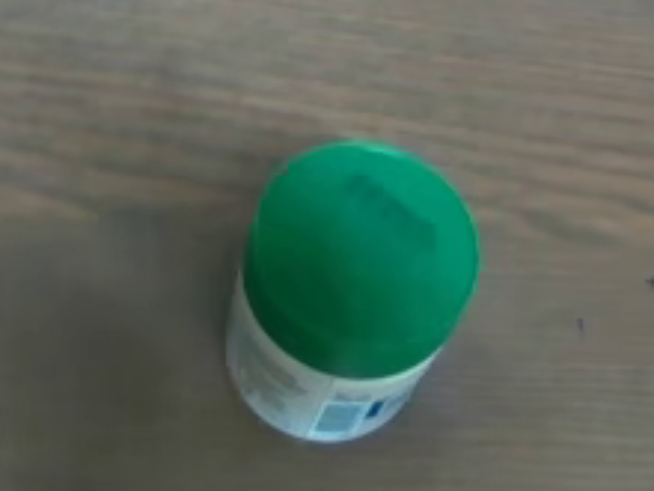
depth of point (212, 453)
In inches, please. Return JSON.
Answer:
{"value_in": 12.7}
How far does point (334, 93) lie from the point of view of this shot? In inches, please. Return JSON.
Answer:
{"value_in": 15.9}
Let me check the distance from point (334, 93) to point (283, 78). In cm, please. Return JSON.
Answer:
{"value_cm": 2.2}
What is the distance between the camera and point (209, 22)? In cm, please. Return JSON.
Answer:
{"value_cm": 41.2}
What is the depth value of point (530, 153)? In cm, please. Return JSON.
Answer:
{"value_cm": 40.7}
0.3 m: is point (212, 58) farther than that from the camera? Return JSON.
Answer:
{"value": true}
